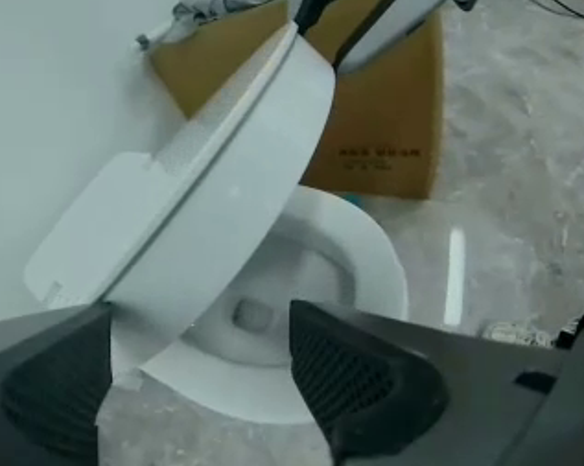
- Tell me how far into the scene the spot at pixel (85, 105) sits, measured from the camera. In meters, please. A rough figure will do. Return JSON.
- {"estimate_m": 0.57}
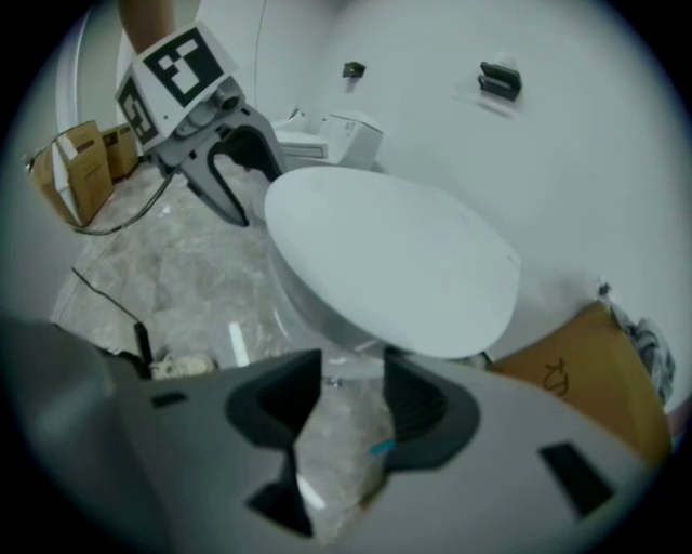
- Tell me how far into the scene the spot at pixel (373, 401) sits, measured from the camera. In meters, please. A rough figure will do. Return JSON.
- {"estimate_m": 0.44}
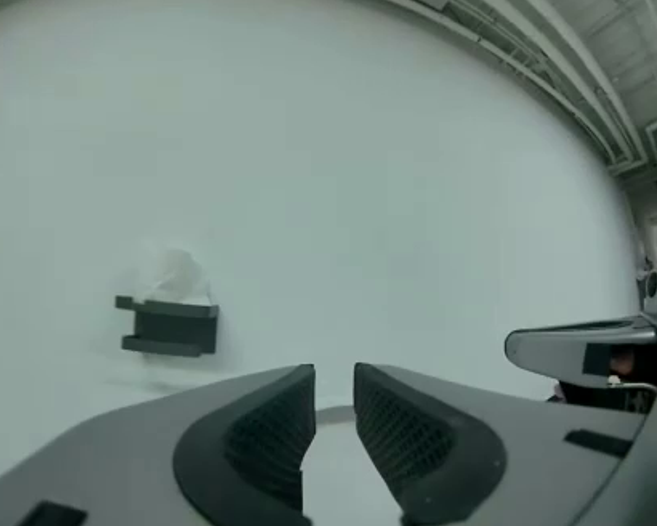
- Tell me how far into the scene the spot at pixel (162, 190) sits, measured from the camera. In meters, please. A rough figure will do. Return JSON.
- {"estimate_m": 0.47}
